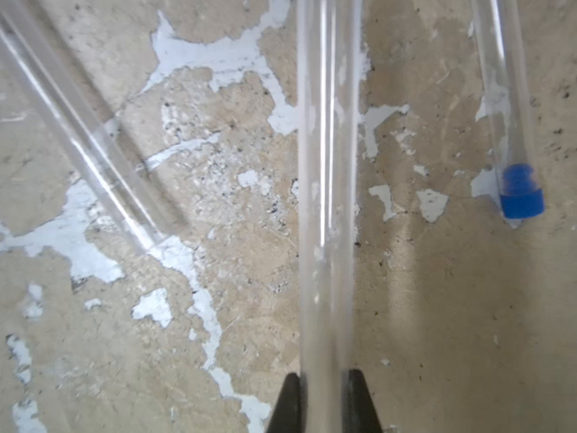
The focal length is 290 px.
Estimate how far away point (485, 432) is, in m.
0.161
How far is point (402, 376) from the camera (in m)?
0.146
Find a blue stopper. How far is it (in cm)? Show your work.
Pixel: (522, 198)
Edges: (517, 163), (524, 218)
Apparent size = sqrt((524 - 517)**2 + (218 - 163)**2) = 55 px
True size ~ 2.3 cm
Depth = focal length * true size / apparent size = 290 * 2.3 / 55 = 12.1 cm
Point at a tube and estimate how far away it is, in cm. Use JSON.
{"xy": [496, 23], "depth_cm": 12.2}
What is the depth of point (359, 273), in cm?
13.3
